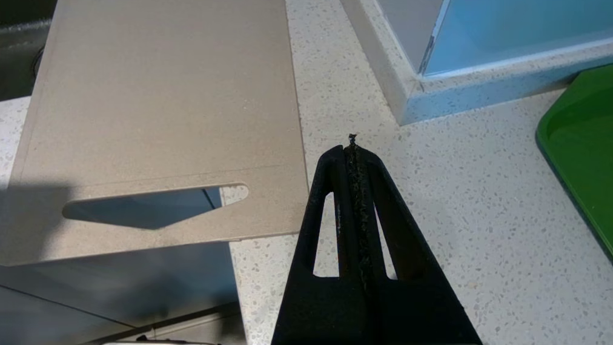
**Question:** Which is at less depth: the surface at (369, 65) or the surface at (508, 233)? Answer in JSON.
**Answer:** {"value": "surface at (508, 233)"}

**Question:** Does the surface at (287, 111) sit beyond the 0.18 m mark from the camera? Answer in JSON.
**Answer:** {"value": true}

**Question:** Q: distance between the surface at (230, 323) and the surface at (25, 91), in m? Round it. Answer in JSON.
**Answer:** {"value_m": 0.75}

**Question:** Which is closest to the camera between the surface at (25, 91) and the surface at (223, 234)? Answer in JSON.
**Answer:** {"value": "surface at (223, 234)"}

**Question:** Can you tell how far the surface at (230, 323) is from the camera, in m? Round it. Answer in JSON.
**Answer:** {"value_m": 1.08}

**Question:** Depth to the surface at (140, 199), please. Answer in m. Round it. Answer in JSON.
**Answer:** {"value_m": 0.32}

